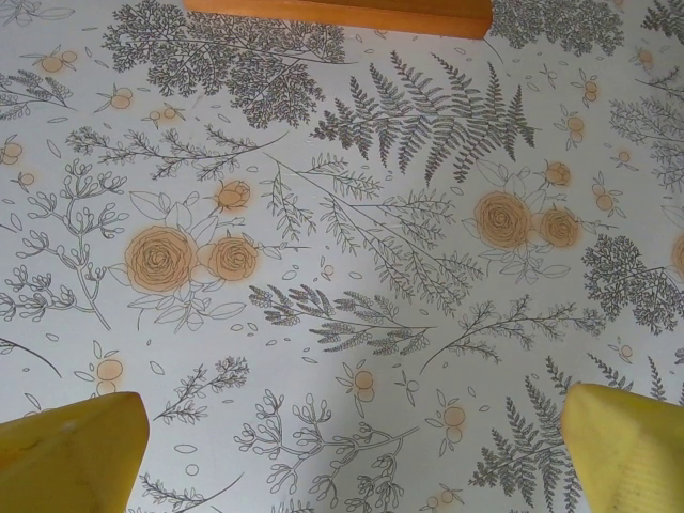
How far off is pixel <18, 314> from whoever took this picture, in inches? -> 8.8
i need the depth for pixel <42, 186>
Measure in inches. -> 9.4
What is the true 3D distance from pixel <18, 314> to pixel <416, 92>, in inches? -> 10.9
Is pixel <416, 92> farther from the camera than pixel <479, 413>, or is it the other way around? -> pixel <416, 92>
